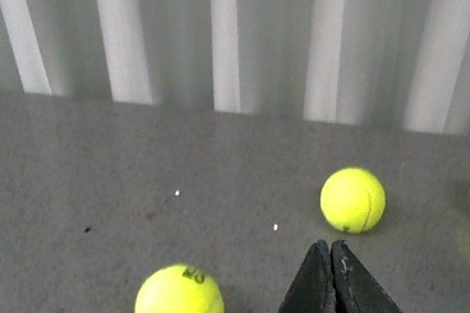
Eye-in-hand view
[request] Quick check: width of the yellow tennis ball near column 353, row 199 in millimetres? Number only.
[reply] 64
